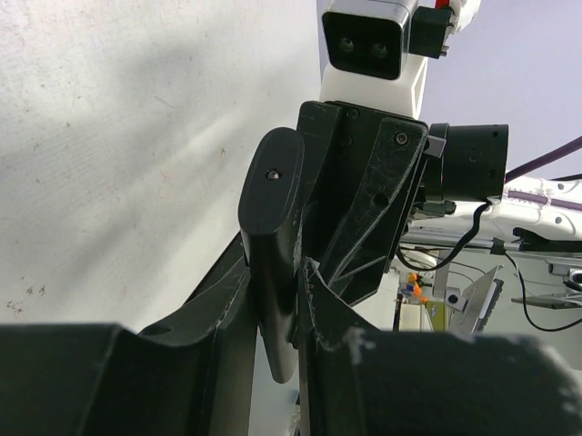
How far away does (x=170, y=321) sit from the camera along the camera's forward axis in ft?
0.260

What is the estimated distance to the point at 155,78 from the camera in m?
0.285

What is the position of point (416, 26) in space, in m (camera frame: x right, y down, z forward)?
(0.061, -0.093, 0.169)

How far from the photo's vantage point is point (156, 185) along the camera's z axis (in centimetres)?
29.9

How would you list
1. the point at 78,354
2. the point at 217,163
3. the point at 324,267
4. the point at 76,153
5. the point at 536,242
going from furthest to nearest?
the point at 536,242
the point at 217,163
the point at 76,153
the point at 324,267
the point at 78,354

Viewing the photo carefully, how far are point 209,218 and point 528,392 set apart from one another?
36.7 centimetres

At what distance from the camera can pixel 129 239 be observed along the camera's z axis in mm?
276

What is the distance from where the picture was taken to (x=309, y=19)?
62.2cm

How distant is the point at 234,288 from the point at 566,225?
1.322 ft

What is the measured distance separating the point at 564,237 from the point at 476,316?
1.277ft

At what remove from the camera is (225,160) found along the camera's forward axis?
0.401 m

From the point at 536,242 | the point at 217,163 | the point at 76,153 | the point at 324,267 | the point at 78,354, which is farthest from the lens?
the point at 536,242

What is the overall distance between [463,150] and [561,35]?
548mm

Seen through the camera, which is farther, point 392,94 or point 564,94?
point 564,94

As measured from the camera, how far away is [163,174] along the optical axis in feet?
1.001

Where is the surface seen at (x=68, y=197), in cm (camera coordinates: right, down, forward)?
(-13.9, -1.5, 22.3)

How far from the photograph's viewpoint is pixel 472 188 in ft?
0.804

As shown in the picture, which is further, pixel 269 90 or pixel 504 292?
pixel 504 292

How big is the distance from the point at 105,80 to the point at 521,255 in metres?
0.875

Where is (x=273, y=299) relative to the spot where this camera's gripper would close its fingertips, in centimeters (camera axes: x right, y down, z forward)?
(0.0, 0.8, -3.4)

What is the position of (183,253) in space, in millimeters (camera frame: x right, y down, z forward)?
(-102, 31, 343)

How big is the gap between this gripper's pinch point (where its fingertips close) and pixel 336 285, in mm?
59

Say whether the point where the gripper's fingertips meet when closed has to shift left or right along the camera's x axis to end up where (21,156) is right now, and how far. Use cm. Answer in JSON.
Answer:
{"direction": "left", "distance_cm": 14.2}

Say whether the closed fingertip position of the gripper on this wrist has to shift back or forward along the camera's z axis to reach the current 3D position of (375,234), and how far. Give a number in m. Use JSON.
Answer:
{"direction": "forward", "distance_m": 0.055}

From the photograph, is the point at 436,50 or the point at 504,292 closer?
the point at 436,50

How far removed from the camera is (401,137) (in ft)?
0.587

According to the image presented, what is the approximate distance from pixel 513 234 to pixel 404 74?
1.153ft
